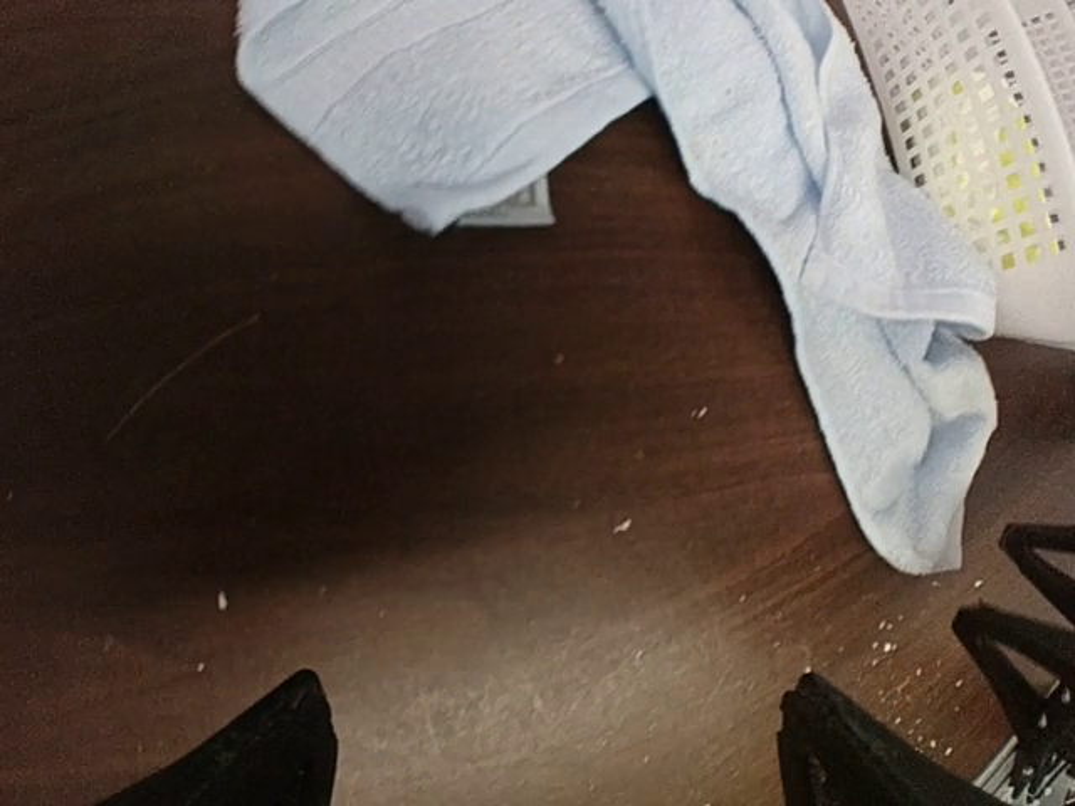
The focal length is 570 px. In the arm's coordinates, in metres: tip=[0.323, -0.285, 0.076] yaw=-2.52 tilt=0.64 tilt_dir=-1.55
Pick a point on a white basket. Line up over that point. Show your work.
White basket: at (971, 76)
Spot straight below the gripper: (466, 621)
Offset right in the image ≈ 0.202 m
Offset up in the image ≈ 0.219 m
Image right, in the arm's axes = (cos(yaw), sin(yaw)) = (cos(-2.52), sin(-2.52)) = (-0.813, -0.582)
Image up, in the arm's axes = (-sin(yaw), cos(yaw)) = (0.582, -0.813)
Move = offset right × image right + offset up × image up = 0.202 × (-0.813, -0.582) + 0.219 × (0.582, -0.813) = (-0.037, -0.296) m
Target = tip + move = (0.323, -0.285) + (-0.037, -0.296) = (0.286, -0.581) m
Distance to move = √((-0.037)² + (-0.296)²) = 0.298 m
Lined up before the move (within 0.02 m)? 0.298 ≥ 0.02, so no
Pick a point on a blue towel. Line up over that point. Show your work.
Blue towel: at (760, 88)
Spot straight below the gripper: (466, 621)
Offset right in the image ≈ 0.107 m
Offset up in the image ≈ 0.195 m
Image right, in the arm's axes = (cos(yaw), sin(yaw)) = (cos(-2.52), sin(-2.52)) = (-0.813, -0.582)
Image up, in the arm's axes = (-sin(yaw), cos(yaw)) = (0.582, -0.813)
Move = offset right × image right + offset up × image up = 0.107 × (-0.813, -0.582) + 0.195 × (0.582, -0.813) = (0.026, -0.221) m
Target = tip + move = (0.323, -0.285) + (0.026, -0.221) = (0.349, -0.506) m
Distance to move = √(0.026² + (-0.221)²) = 0.223 m
Lined up before the move (within 0.02 m)? 0.223 ≥ 0.02, so no
